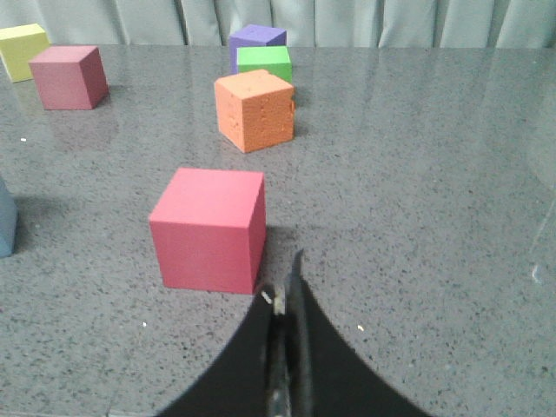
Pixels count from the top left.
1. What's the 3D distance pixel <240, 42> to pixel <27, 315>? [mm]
About 422 millimeters.
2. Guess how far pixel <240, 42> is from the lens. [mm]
About 569 millimeters.
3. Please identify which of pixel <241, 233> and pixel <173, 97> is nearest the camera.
Pixel <241, 233>.
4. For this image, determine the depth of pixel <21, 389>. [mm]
About 235 millimeters.
